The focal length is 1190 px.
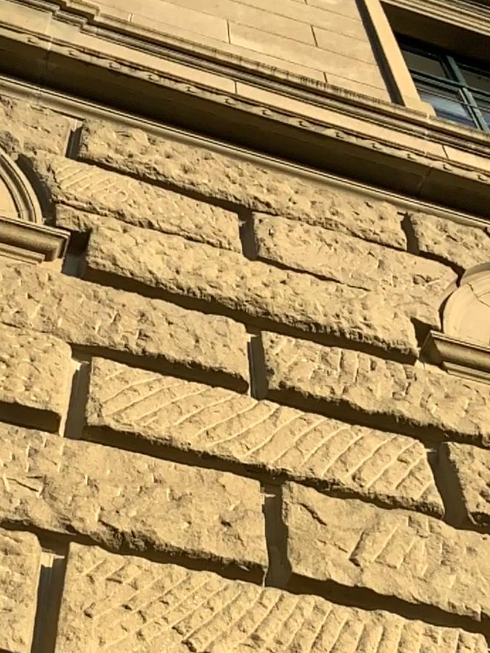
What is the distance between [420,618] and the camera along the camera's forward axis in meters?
3.44

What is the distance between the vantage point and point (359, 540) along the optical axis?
367cm

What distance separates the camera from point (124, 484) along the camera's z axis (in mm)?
3547

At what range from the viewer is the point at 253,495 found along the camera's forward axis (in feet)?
12.1

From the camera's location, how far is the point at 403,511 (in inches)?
152

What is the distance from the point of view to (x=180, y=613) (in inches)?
124
